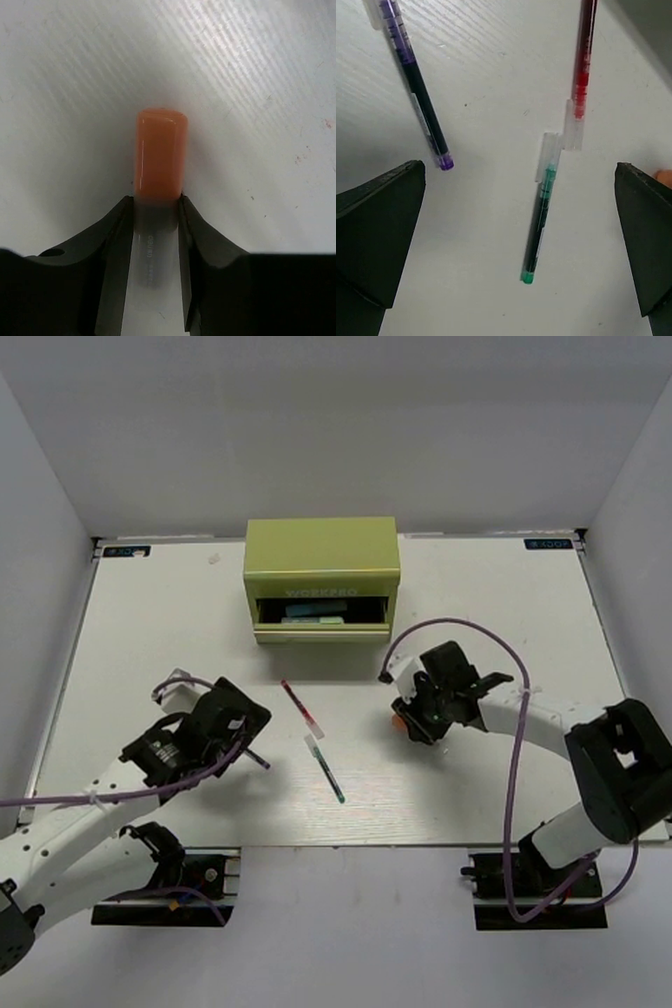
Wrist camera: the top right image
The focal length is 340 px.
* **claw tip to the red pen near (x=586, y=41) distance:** 6.1 inches
